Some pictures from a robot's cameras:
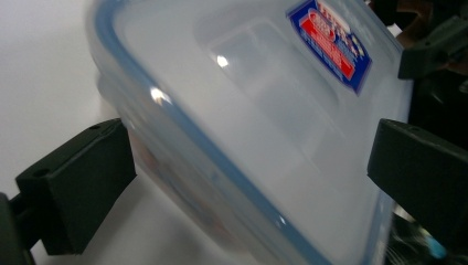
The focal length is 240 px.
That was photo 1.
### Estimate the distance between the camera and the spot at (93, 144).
67 mm from the camera.

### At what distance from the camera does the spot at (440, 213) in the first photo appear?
The spot at (440, 213) in the first photo sits about 68 mm away.

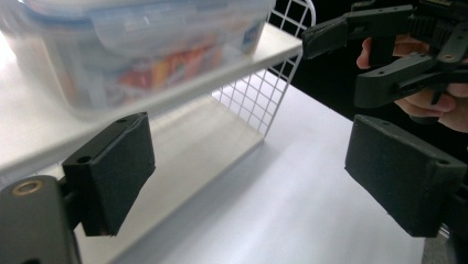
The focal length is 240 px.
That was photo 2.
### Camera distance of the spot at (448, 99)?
About 190 mm from the camera.

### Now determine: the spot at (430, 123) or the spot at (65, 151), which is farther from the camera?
That's the spot at (430, 123).

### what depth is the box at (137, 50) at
I'd say 138 mm.

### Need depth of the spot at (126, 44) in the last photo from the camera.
The depth is 130 mm.

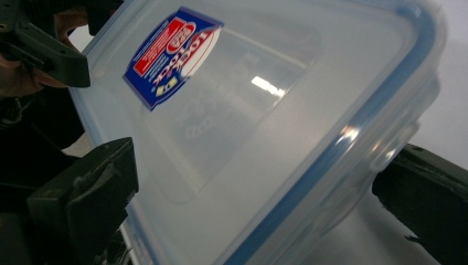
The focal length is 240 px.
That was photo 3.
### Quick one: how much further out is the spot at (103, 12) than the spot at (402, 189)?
Around 143 mm deeper.

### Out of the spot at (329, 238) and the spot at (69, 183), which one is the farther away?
The spot at (329, 238) lies farther out.

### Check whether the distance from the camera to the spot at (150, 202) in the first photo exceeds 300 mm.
No

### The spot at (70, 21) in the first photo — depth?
135 mm, roughly.

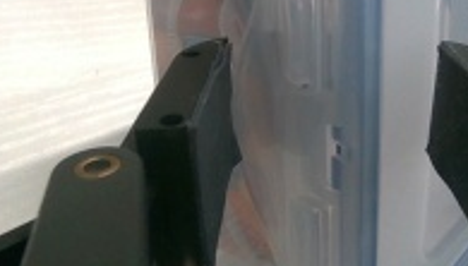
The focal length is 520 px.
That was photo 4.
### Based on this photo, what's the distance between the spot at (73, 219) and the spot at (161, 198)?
Best guess: 19 mm.

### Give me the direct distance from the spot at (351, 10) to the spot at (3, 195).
Roughly 324 mm in a straight line.

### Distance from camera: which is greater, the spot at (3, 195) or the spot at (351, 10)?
The spot at (3, 195) is farther.

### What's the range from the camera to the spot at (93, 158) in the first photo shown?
67 mm or so.

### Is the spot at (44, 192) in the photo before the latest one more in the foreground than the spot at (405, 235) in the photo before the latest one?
Yes

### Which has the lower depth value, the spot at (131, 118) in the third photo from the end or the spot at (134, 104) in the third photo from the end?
I'd say the spot at (131, 118) in the third photo from the end.

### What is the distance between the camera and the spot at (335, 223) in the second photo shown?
About 368 mm from the camera.

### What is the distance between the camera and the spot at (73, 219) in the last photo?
About 71 mm.

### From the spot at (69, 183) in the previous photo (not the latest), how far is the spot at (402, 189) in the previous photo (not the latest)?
roughly 97 mm

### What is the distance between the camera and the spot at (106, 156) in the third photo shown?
75 mm or so.

